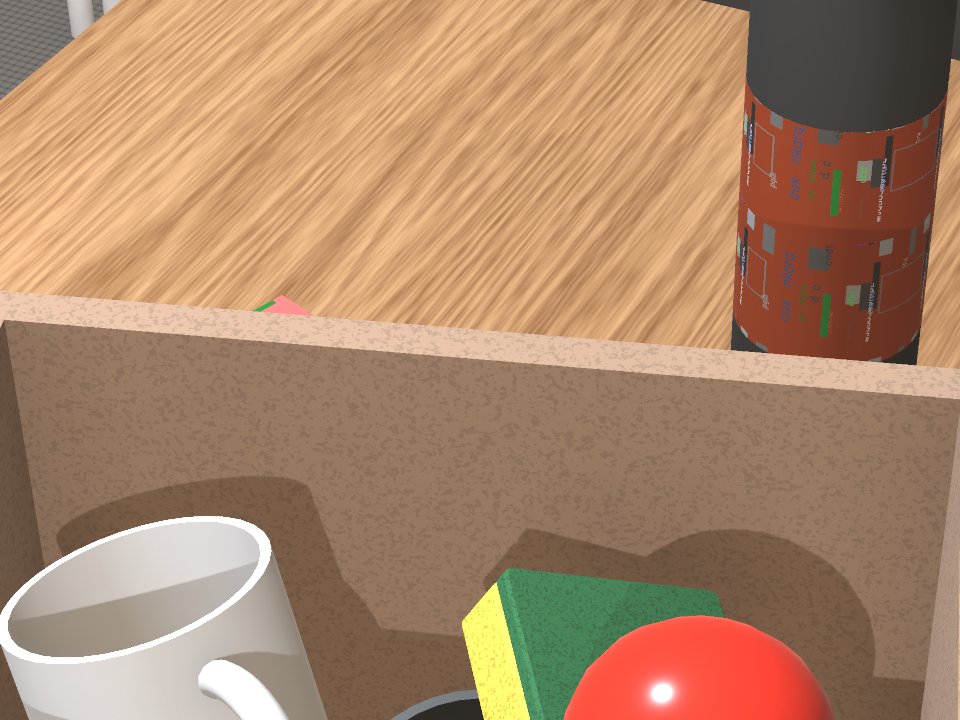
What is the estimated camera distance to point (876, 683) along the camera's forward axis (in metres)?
0.772

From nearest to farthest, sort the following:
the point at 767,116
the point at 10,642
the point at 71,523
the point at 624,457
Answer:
1. the point at 10,642
2. the point at 624,457
3. the point at 71,523
4. the point at 767,116

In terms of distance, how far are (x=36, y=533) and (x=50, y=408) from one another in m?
0.050

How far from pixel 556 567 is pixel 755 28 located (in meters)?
0.270

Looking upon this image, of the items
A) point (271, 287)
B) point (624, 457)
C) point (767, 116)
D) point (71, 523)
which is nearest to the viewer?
point (624, 457)

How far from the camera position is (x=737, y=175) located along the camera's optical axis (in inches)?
46.63

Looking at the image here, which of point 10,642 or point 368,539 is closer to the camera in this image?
point 10,642

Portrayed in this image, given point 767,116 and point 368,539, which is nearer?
point 368,539

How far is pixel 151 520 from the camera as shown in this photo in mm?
777

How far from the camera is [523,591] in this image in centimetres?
69.7

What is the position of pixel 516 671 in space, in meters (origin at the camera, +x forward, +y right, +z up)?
(0.687, 0.010, -0.084)

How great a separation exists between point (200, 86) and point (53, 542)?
50.2 centimetres

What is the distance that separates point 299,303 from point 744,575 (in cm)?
40.1

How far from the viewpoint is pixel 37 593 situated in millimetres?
696

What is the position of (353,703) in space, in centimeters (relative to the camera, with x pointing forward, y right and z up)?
(81.2, -4.0, -10.9)

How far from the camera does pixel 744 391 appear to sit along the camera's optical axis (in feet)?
2.333

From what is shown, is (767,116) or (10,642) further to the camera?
(767,116)

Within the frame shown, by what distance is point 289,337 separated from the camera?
72.8 centimetres

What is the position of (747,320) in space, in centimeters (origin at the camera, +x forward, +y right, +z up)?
(101.7, 10.7, 1.6)

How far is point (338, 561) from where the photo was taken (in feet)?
2.544

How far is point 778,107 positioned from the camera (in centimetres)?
94.6

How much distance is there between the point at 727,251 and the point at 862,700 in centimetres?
39.1

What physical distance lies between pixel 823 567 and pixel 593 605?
8.0cm
